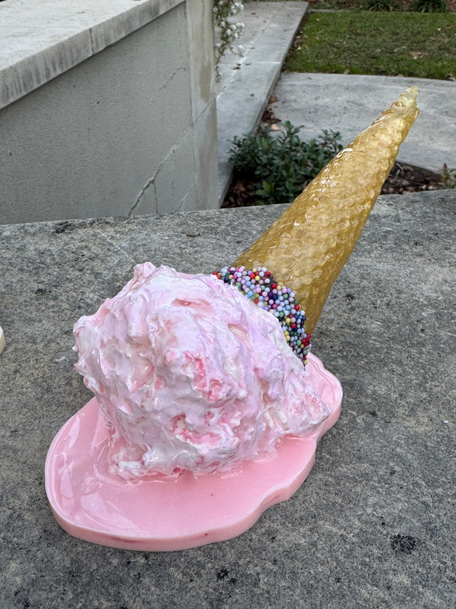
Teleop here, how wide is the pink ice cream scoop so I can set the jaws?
Approximately 140 millimetres.
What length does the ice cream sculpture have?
Around 309 millimetres, longest side.
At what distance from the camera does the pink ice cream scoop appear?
I'd estimate 484 millimetres.
